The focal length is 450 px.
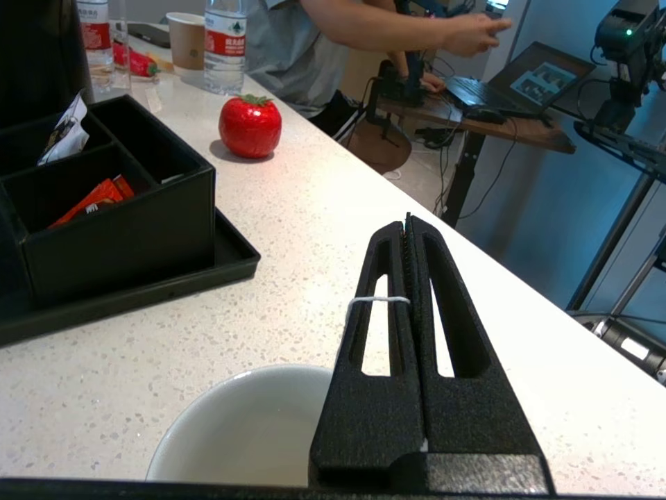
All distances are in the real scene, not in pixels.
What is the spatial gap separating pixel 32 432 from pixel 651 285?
130.1 centimetres

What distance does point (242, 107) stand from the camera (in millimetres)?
539

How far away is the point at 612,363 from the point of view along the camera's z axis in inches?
13.27

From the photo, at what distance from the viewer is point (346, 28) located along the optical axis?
0.961 meters

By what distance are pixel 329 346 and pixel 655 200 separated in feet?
4.319

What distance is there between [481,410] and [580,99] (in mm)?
1352

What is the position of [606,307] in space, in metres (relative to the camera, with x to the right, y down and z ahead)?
(0.888, 0.188, 1.382)

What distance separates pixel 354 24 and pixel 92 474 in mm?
945

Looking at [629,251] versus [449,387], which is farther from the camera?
[629,251]

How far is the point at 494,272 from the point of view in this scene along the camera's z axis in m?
0.425

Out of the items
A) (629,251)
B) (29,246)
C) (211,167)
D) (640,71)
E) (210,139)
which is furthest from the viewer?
(629,251)

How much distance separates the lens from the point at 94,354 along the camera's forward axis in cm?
28.9

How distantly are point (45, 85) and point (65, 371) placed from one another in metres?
0.259

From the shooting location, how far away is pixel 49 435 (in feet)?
0.796

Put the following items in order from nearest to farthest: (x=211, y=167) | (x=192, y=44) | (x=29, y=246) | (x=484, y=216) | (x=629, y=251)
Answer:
(x=29, y=246)
(x=211, y=167)
(x=192, y=44)
(x=629, y=251)
(x=484, y=216)

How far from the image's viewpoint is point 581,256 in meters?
1.400

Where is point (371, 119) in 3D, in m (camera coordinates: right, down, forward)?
(0.111, -0.373, 1.270)

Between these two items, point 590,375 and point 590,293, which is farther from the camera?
point 590,293

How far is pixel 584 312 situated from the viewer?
1267 millimetres

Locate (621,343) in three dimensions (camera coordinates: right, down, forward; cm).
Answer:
(62.0, 20.1, 91.2)

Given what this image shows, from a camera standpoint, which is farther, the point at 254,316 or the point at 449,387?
the point at 254,316

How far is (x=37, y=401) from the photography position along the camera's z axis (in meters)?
0.258

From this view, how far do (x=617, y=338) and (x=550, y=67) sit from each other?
802 mm
